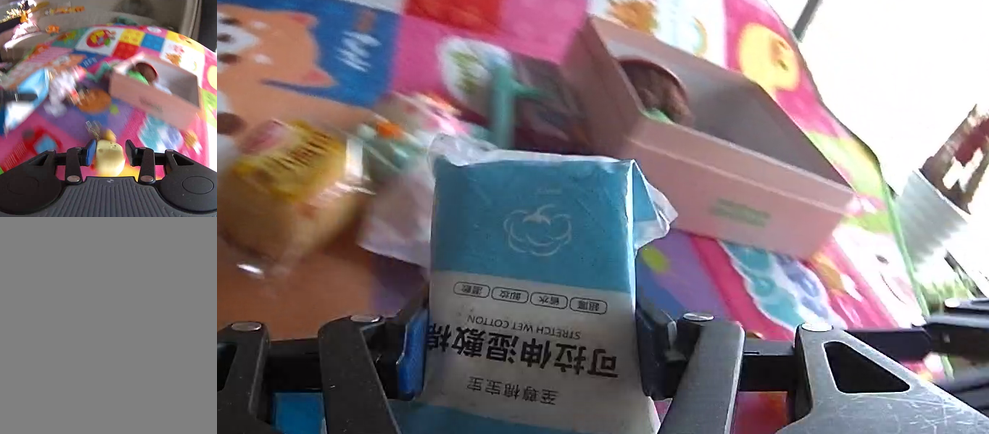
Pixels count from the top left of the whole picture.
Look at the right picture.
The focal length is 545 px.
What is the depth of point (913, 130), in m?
2.018
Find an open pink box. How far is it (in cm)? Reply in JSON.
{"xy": [714, 183], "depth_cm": 32.4}
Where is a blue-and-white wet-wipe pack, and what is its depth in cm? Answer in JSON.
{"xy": [534, 263], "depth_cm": 12.5}
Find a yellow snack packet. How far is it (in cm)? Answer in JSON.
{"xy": [286, 191], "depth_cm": 19.5}
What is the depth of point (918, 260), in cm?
142.9
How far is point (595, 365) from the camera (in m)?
0.112
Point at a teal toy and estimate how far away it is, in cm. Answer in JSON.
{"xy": [501, 104], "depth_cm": 34.5}
